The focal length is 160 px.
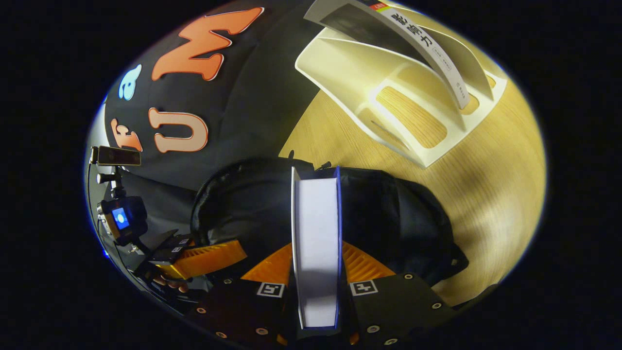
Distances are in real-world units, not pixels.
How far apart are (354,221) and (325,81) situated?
24.6 cm

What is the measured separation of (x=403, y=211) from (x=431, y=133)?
0.130 m

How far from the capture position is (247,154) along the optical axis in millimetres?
788

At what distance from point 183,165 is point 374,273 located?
39.28 inches

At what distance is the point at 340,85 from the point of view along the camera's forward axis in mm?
246

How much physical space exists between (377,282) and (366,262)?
0.034m

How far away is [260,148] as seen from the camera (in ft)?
2.558

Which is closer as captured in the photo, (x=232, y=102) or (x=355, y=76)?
(x=355, y=76)

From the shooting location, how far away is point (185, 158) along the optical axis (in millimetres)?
630

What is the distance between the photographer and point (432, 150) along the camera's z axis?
163 millimetres

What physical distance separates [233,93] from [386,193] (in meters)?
0.576

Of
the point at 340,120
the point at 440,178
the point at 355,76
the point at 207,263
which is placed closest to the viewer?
the point at 207,263

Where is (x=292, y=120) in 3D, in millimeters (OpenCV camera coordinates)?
(-90, -304, 654)

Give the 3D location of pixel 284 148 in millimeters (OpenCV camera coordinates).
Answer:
(-150, -190, 795)

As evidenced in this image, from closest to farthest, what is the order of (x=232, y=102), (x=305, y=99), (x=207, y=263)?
1. (x=207, y=263)
2. (x=232, y=102)
3. (x=305, y=99)

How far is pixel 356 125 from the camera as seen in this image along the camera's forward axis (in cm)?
32.0

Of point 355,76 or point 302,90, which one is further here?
point 302,90

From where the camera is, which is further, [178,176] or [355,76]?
[178,176]

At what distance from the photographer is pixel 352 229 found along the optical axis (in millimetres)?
197

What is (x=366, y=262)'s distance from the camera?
3.70 inches

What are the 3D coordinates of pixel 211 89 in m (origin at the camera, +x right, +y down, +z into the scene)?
(-0.347, -0.353, 0.363)

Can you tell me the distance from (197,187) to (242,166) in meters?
1.150

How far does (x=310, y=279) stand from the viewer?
9.6 centimetres
